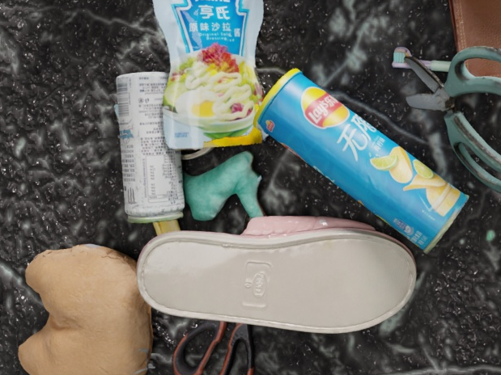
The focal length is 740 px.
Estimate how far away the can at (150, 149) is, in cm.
73.9
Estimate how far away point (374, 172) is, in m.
0.682
